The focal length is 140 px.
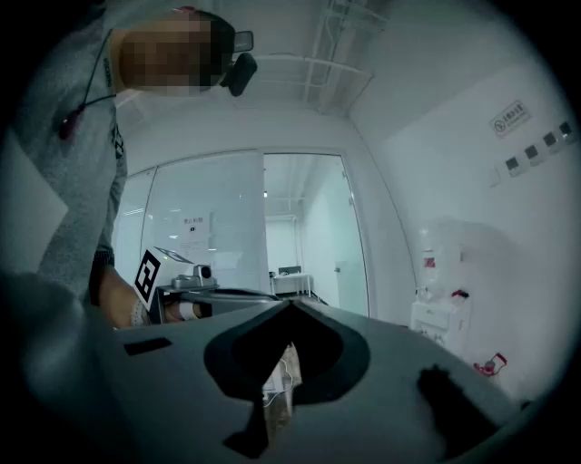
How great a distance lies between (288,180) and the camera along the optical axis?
11.974ft

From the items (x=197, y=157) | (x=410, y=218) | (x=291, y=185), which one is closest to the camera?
(x=410, y=218)

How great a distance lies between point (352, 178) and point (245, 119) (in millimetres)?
1495

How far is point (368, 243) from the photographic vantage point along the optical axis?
116.6cm

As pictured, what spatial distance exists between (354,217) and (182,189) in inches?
67.63

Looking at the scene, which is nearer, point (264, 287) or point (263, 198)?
point (264, 287)

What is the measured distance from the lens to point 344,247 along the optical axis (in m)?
1.626

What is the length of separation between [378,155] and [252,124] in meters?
1.476

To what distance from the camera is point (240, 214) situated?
44.37 inches

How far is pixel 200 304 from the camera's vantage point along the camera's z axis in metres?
0.118

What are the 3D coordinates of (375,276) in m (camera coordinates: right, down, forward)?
(0.760, 0.424, 1.096)

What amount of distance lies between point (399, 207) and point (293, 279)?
3.913 metres

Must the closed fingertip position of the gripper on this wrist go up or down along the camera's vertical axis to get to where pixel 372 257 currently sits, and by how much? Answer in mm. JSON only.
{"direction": "down", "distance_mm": 200}

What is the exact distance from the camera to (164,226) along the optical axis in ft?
3.326

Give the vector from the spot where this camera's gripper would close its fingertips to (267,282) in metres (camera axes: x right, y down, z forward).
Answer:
(-0.183, 0.356, 0.920)

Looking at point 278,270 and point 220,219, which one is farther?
point 278,270

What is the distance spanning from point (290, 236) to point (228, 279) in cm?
387.6

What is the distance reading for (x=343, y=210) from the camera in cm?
156.9

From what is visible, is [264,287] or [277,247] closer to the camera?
[264,287]

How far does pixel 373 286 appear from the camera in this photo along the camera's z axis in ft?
3.528

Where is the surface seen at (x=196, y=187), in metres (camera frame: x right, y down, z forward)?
(-0.915, -0.417, 1.135)

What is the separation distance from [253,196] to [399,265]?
144.6 centimetres

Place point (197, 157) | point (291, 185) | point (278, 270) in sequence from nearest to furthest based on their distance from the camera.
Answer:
point (197, 157), point (291, 185), point (278, 270)

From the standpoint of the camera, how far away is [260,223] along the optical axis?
1131 millimetres

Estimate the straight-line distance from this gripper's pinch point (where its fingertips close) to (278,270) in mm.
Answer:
4635

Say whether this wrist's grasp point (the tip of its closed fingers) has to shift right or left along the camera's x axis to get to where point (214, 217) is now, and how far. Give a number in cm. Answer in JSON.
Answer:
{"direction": "left", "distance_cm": 65.7}

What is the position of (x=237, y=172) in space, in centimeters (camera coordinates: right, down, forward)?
(-52.3, -55.8, 121.7)
